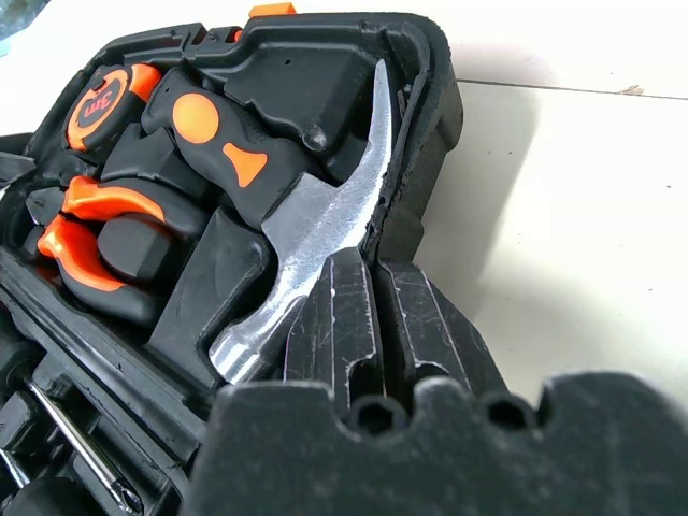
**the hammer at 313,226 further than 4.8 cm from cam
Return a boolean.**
true

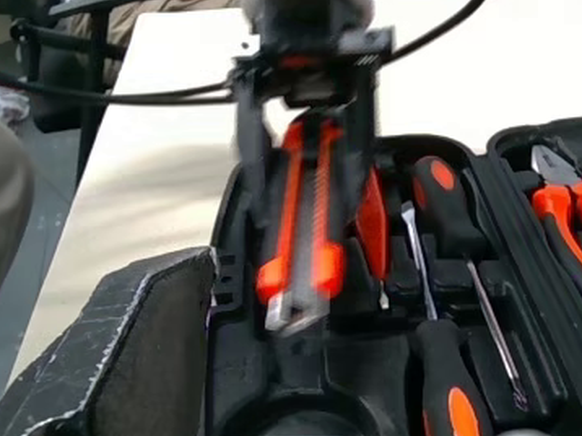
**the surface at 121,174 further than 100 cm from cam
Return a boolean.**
false

